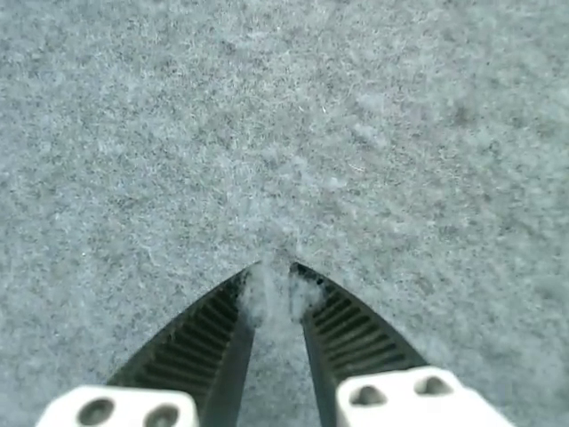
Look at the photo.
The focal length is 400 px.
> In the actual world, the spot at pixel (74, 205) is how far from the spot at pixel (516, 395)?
About 0.182 m.
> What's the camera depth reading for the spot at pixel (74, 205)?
About 0.171 m.
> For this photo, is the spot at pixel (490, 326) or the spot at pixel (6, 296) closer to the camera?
The spot at pixel (490, 326).
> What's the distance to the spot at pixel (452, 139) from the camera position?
About 0.150 m.
